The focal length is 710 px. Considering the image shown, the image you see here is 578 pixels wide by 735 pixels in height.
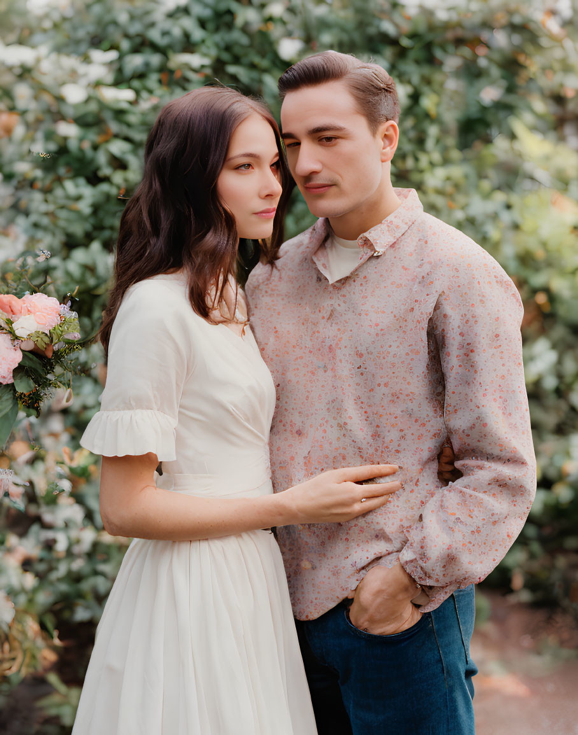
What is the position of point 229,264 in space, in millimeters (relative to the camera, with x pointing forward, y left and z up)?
(1631, 137, 237)

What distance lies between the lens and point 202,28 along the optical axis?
2.70 metres

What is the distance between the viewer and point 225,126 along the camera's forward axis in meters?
1.59

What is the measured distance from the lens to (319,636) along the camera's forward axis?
5.60ft

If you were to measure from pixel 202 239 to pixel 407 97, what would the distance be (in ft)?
5.27

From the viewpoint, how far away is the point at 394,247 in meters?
1.68

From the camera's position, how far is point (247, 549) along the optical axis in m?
1.60

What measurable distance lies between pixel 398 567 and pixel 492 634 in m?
2.27

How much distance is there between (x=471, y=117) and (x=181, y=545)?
90.9 inches

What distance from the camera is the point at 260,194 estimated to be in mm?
1654

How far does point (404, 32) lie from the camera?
2.80 m

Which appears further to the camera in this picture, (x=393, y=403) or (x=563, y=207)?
(x=563, y=207)

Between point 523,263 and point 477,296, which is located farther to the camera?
point 523,263

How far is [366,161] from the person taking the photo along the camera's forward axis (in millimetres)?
1649

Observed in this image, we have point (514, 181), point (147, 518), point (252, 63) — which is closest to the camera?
point (147, 518)

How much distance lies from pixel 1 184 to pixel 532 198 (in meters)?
2.24

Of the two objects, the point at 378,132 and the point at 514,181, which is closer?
the point at 378,132

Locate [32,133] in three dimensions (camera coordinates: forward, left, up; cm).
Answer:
(261, 94, 86)

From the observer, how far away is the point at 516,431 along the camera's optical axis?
1549 millimetres

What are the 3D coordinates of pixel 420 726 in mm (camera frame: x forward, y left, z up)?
(1625, -302, -824)

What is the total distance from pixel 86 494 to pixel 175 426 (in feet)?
4.44

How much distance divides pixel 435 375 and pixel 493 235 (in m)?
1.64

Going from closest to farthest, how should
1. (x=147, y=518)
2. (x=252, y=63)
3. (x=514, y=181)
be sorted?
1. (x=147, y=518)
2. (x=252, y=63)
3. (x=514, y=181)
